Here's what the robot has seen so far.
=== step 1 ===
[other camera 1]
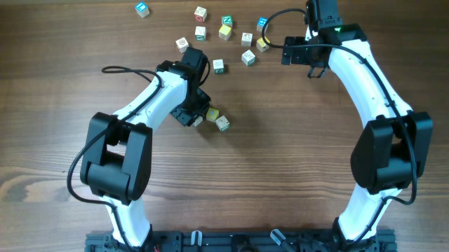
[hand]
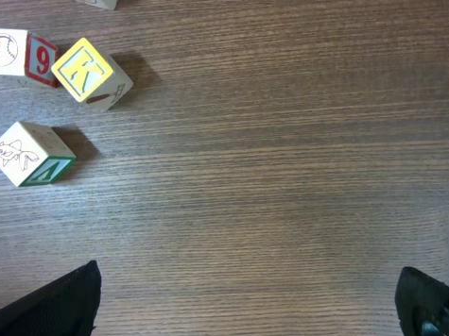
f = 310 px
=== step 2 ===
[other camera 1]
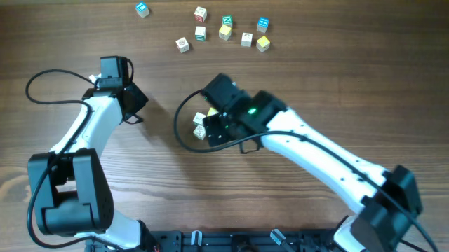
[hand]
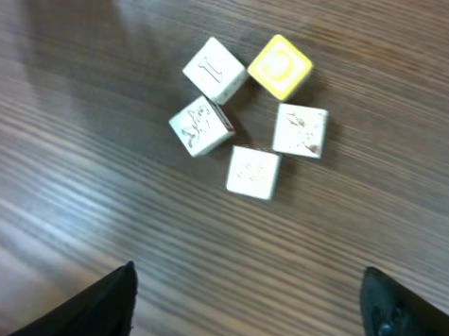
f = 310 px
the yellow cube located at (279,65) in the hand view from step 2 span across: 3.2cm
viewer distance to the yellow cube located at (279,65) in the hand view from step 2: 18.9cm
